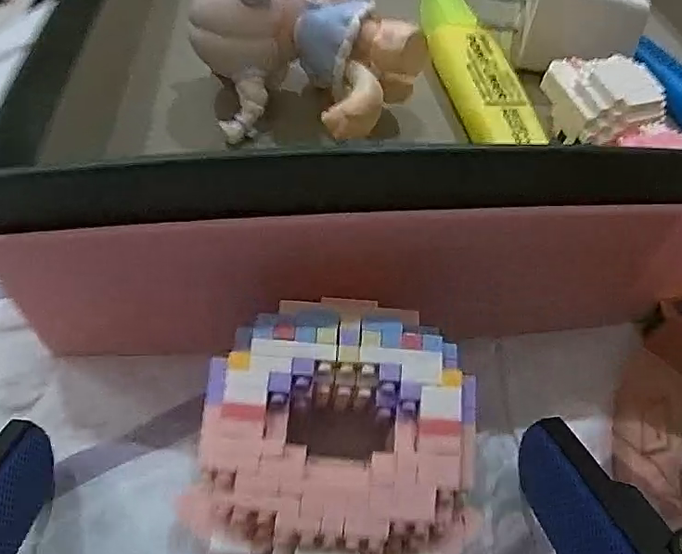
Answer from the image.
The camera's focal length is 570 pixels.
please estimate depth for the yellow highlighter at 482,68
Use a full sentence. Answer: In camera coordinates, the yellow highlighter at 482,68 has a depth of 18.3 centimeters.
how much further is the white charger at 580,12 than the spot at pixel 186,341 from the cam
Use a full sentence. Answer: The white charger at 580,12 is more remote from the camera than the spot at pixel 186,341 by 5.3 centimeters.
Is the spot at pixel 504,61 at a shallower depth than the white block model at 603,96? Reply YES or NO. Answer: NO
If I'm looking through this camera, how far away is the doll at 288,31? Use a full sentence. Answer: Looking through the camera, the doll at 288,31 is about 16.0 centimeters away.
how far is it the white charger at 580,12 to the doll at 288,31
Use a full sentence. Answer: The distance separating the white charger at 580,12 and the doll at 288,31 is roughly 10.8 centimeters.
